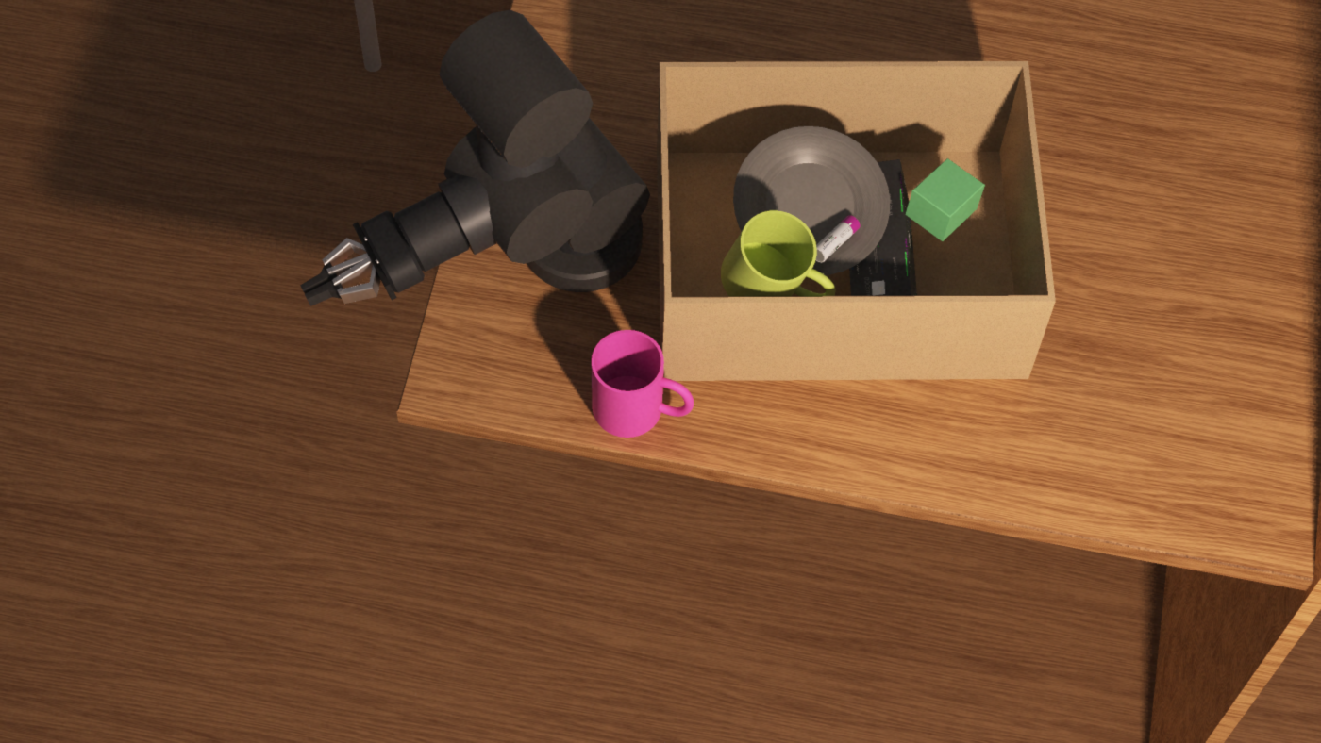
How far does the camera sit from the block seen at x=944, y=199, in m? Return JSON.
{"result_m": 2.44}
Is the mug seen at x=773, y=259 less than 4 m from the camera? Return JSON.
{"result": true}
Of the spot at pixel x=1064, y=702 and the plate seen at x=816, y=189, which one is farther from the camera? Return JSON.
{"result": "spot at pixel x=1064, y=702"}
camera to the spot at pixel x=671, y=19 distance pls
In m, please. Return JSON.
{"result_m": 2.72}
